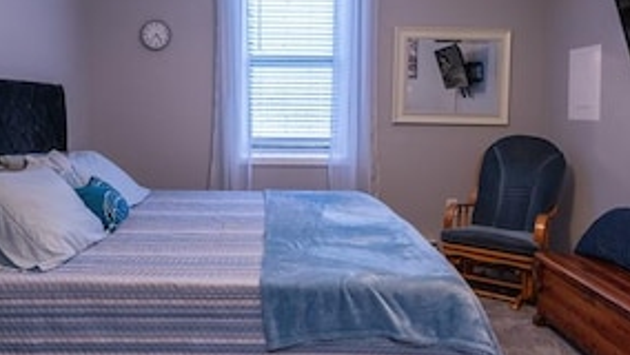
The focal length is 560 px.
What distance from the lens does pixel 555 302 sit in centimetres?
320

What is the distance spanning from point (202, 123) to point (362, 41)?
4.52ft

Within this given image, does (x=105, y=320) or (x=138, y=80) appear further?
(x=138, y=80)

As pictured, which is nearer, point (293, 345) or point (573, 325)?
point (293, 345)

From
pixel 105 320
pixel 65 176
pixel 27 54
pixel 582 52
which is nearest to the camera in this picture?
pixel 105 320

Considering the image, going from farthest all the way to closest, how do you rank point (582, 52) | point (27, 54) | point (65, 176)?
point (582, 52) > point (27, 54) > point (65, 176)

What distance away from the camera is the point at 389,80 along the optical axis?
4.33 meters

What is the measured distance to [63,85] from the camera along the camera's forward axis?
3668 mm

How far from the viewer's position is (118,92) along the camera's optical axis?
13.9 feet

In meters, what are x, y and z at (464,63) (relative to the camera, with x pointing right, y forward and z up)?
(1.14, 4.34, 0.90)

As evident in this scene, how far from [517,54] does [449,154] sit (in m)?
0.93

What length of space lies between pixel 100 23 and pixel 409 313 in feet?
11.2

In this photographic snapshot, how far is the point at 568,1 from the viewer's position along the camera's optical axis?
4039 mm

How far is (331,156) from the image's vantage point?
4329 millimetres

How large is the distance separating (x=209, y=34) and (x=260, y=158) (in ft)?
3.42

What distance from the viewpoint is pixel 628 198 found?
11.5ft

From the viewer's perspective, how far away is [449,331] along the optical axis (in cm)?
182

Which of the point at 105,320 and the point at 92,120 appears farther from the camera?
the point at 92,120

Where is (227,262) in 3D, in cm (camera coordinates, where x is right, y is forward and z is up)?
(-32, 201, -30)

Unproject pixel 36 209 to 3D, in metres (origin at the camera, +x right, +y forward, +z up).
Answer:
(-1.00, 1.96, -0.11)

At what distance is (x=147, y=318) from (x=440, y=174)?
3.09 m

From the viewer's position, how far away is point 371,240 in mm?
2343

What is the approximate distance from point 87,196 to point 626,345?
2.43 meters
